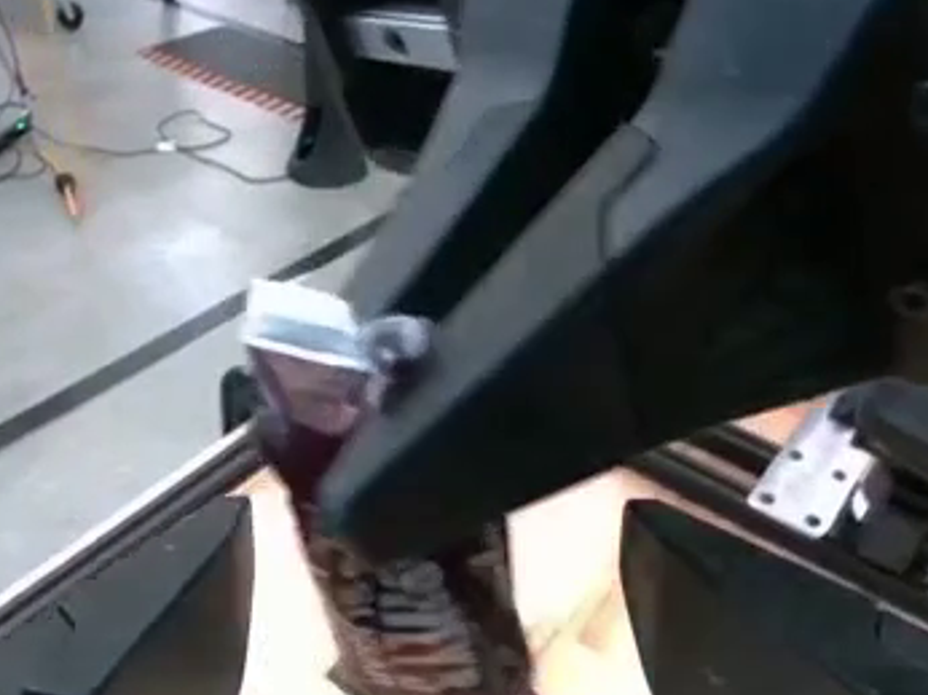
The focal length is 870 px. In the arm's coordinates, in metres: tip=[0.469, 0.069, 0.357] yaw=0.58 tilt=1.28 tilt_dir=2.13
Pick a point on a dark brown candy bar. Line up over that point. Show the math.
Dark brown candy bar: pixel (403, 597)
Where the gripper would land: (441, 535)
Error right in the image ≈ -0.006 m
Error up in the image ≈ -0.011 m
Image right, in the arm's axes = (cos(yaw), sin(yaw)) = (cos(0.58), sin(0.58)) = (0.836, 0.548)
Image up, in the arm's axes = (-sin(yaw), cos(yaw)) = (-0.548, 0.836)
Move = error right × image right + error up × image up = -0.006 × (0.836, 0.548) + (-0.011) × (-0.548, 0.836) = (0.001, -0.012) m
Target = tip + move = (0.469, 0.069) + (0.001, -0.012) = (0.470, 0.057) m
Length of the move = √(0.001² + (-0.012)²) = 0.012 m
Lined up already (within 0.02 m)? 0.012 < 0.02, so yes
